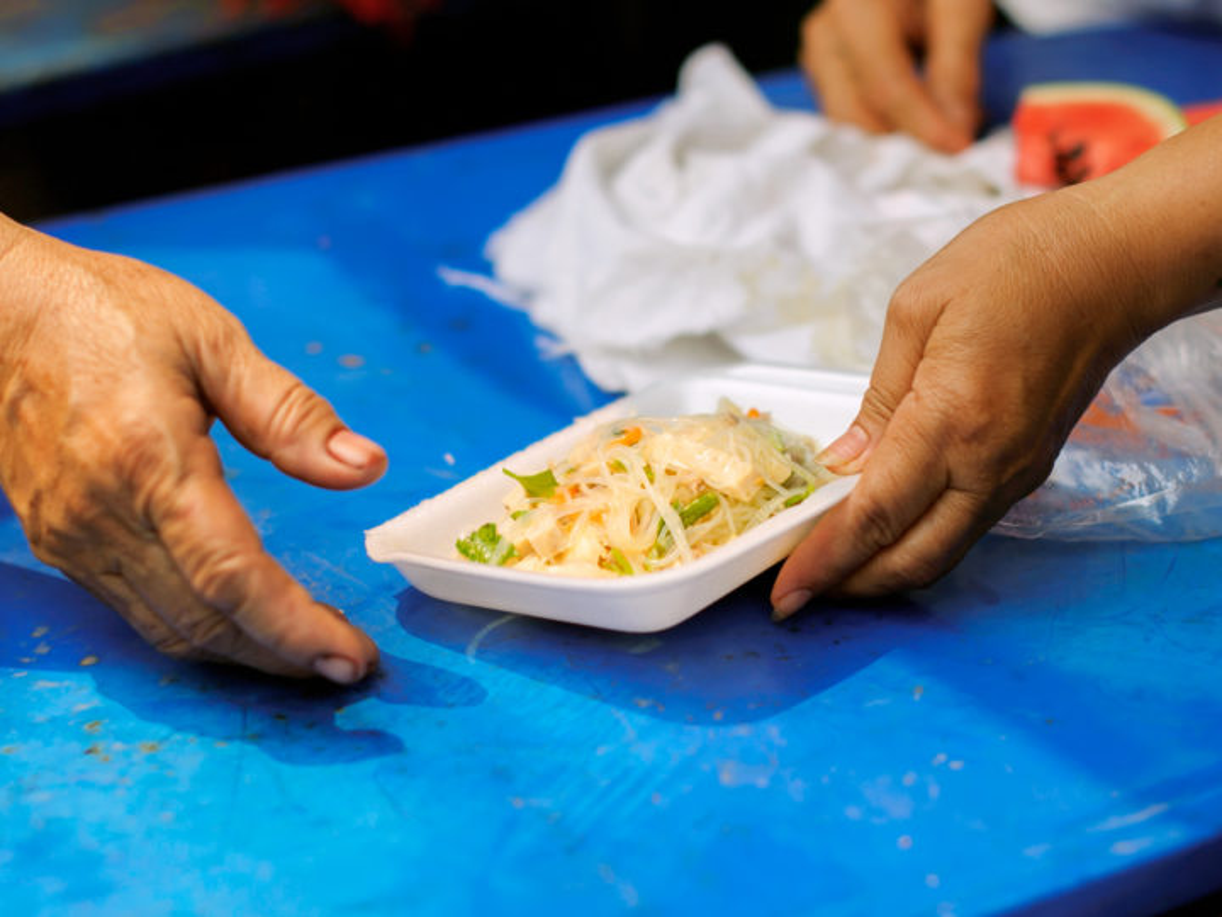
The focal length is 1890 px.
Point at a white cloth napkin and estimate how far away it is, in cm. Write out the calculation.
Pixel: (734, 235)
Opposite edges: (484, 286), (1014, 189)
Span in pixels = sqrt((1014 - 484)^2 + (286 - 189)^2) = 539 px
True span ≈ 27.6 cm
Depth = focal length * true span / span in pixels = 1890 * 27.6 / 539 = 96.8 cm
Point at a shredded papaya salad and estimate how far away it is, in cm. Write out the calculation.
Pixel: (650, 495)
Opposite edges: (457, 545), (817, 447)
Span in pixels = sqrt((817 - 457)^2 + (545 - 447)^2) = 373 px
True span ≈ 14.2 cm
Depth = focal length * true span / span in pixels = 1890 * 14.2 / 373 = 72.0 cm
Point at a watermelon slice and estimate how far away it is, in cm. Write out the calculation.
Pixel: (1087, 129)
Opposite edges: (1015, 143), (1180, 111)
Span in pixels = sqrt((1180 - 1015)^2 + (143 - 111)^2) = 168 px
True span ≈ 9.4 cm
Depth = focal length * true span / span in pixels = 1890 * 9.4 / 168 = 105.8 cm
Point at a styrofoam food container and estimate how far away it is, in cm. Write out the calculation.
Pixel: (623, 593)
Opposite edges: (413, 583), (854, 413)
Span in pixels = sqrt((854 - 413)^2 + (583 - 413)^2) = 473 px
True span ≈ 17.7 cm
Depth = focal length * true span / span in pixels = 1890 * 17.7 / 473 = 70.7 cm
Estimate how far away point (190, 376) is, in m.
0.68
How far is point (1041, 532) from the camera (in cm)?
75.0
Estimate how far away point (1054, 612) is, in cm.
72.1
